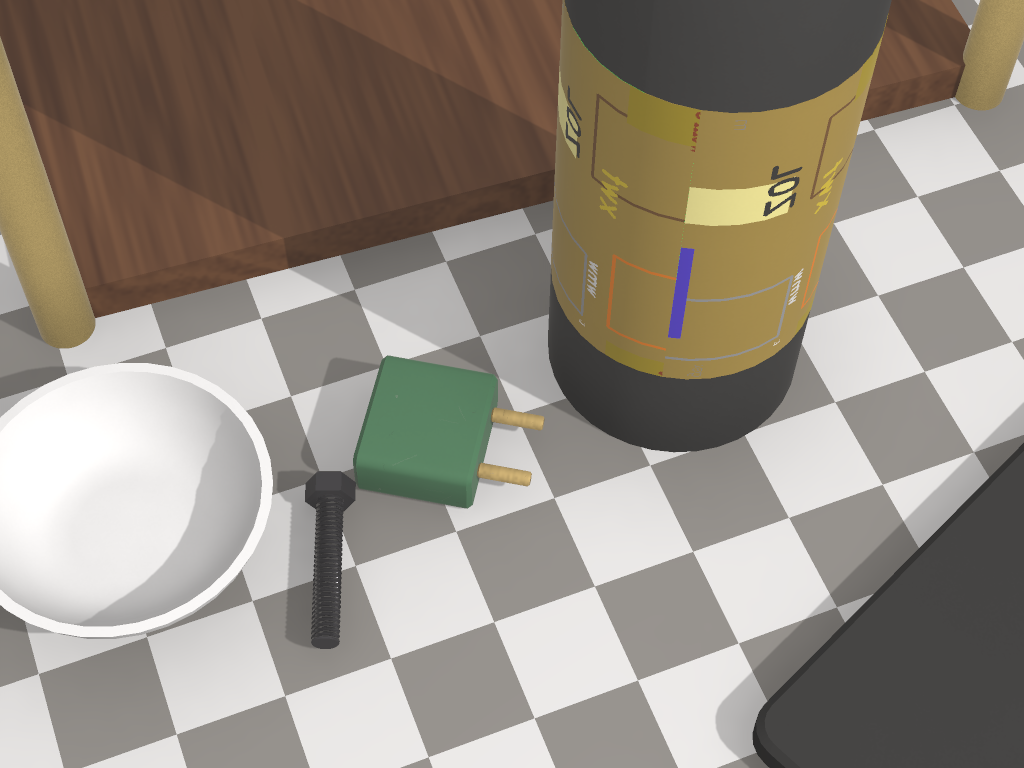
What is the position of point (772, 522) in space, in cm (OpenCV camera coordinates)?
(7.5, 4.0, 50.9)

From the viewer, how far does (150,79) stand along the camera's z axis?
1.892ft

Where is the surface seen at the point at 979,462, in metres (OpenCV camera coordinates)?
(0.137, 0.023, 0.520)

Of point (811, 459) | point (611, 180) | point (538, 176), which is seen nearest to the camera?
point (611, 180)

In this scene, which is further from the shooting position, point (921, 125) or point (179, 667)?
point (921, 125)

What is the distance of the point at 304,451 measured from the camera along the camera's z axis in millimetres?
520

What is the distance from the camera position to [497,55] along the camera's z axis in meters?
0.584

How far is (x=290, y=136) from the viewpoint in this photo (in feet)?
1.851

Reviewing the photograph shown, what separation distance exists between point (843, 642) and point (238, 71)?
268 mm

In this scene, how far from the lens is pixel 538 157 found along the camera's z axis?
560 millimetres

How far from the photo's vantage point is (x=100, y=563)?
0.496 meters

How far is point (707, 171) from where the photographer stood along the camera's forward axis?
1.352ft

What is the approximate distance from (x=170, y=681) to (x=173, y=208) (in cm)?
15.2

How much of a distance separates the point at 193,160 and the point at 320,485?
0.408 feet

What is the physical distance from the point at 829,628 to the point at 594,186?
0.145 m

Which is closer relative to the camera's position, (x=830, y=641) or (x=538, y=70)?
(x=830, y=641)

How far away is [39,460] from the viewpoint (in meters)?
0.505

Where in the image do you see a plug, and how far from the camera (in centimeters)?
[433, 433], 50.3 centimeters
